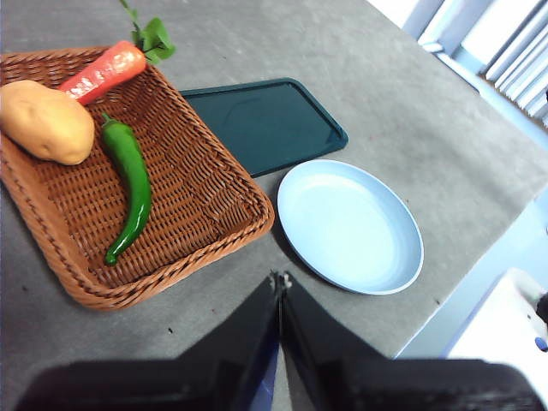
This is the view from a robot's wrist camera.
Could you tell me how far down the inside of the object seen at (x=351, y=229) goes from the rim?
21mm
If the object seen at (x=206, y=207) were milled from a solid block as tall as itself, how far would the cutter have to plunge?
55mm
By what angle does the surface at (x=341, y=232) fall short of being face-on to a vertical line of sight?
0°
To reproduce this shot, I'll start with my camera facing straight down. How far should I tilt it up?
43°
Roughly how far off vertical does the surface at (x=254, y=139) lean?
90°
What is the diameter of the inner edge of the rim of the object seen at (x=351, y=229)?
184mm
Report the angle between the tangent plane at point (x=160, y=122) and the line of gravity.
24°
